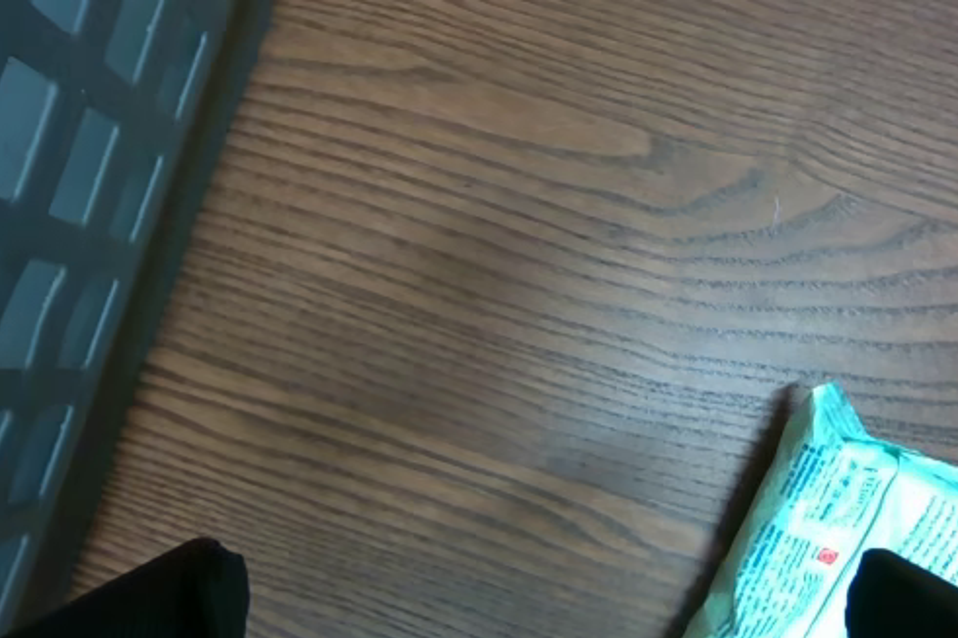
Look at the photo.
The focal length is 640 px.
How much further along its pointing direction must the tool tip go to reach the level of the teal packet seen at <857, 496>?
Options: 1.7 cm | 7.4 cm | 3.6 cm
7.4 cm
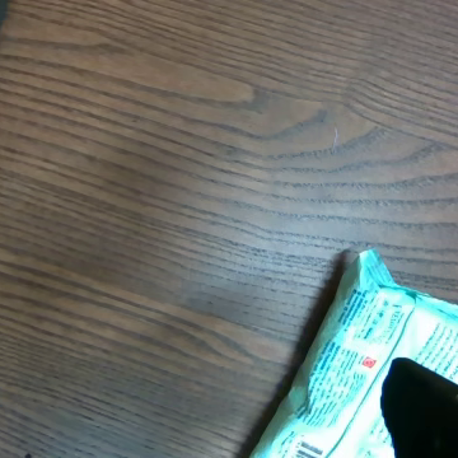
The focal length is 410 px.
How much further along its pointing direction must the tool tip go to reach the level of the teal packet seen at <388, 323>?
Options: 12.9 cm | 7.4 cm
7.4 cm
